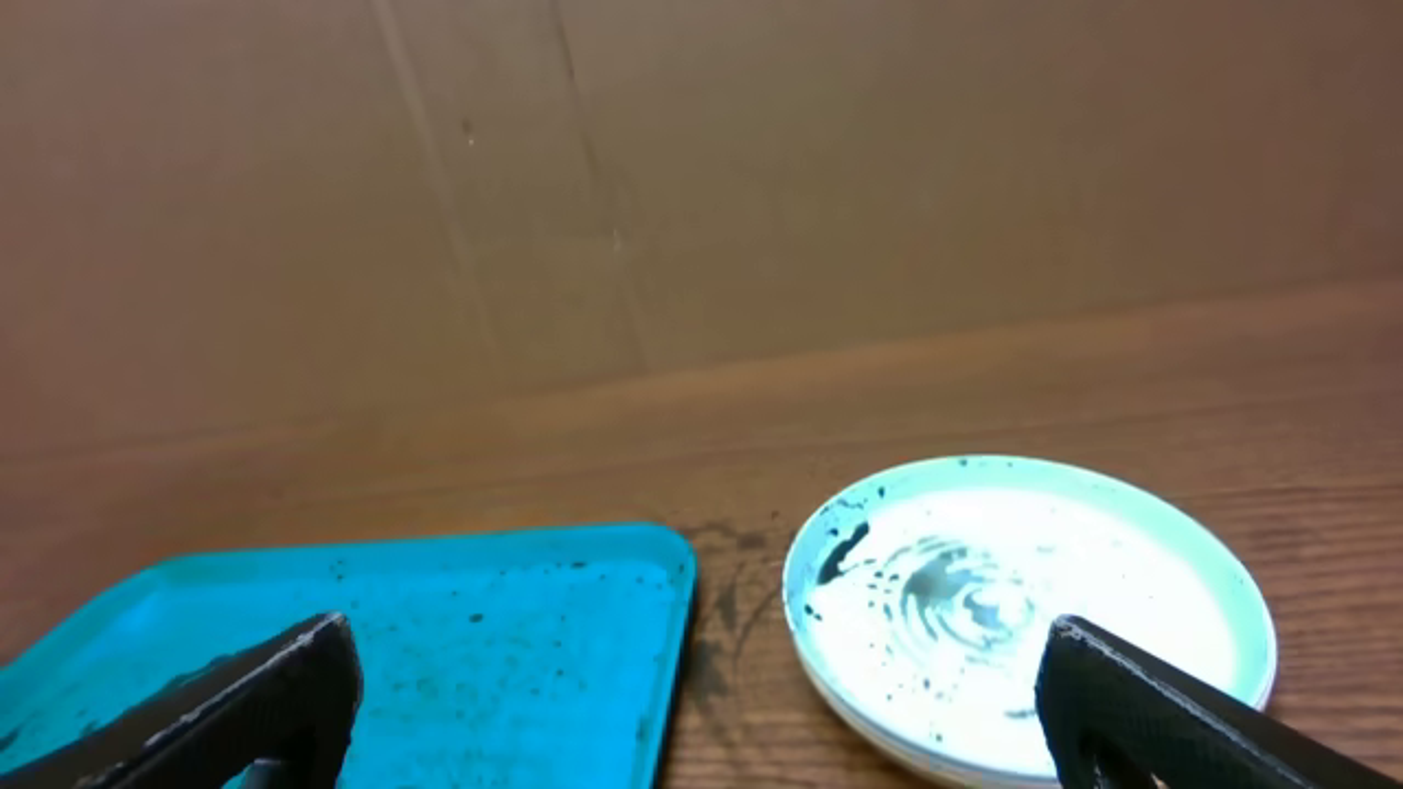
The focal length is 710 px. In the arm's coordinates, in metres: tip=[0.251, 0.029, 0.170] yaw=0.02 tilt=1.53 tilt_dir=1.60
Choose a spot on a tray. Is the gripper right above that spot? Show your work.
Tray: at (518, 625)
Going straight down, the gripper lands: below the image
Offset right in the image ~ -0.135 m
Offset up in the image ~ 0.209 m
Image right, in the arm's axes = (cos(yaw), sin(yaw)) = (cos(0.02), sin(0.02)) = (1.000, 0.020)
Image up, in the arm's axes = (-sin(yaw), cos(yaw)) = (-0.020, 1.000)
Move = offset right * image right + offset up * image up = -0.135 * (1.000, 0.020) + 0.209 * (-0.020, 1.000) = (-0.139, 0.206) m
Target = tip + move = (0.251, 0.029) + (-0.139, 0.206) = (0.112, 0.235) m
Length of the move = sqrt((-0.139)**2 + 0.206**2) = 0.249 m
Lined up (within 0.02 m)? 0.249 >= 0.02, so no
